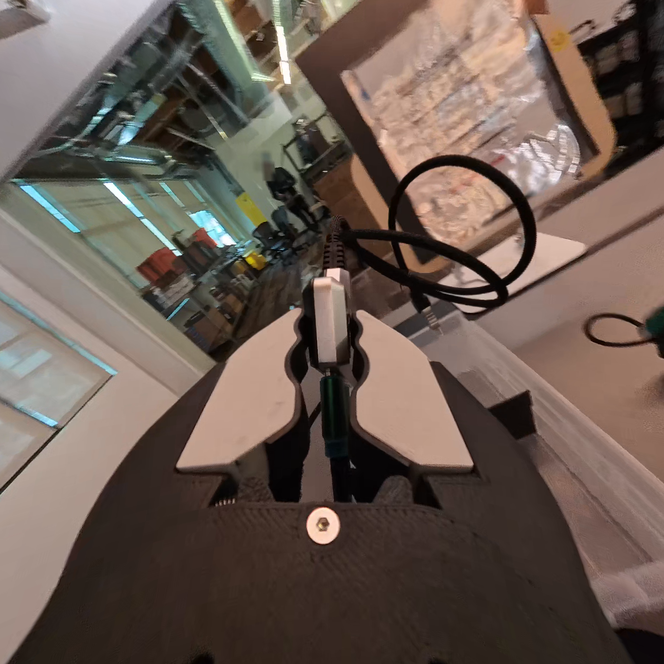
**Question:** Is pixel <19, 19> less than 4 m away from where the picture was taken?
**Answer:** yes

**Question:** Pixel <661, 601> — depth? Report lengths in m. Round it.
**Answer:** 0.18

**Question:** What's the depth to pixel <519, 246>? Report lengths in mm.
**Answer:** 576

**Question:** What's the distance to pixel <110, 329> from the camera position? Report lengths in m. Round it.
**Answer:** 2.77

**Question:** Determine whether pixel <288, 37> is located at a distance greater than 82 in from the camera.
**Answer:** yes

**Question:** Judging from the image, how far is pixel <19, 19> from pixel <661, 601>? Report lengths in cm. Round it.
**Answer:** 355

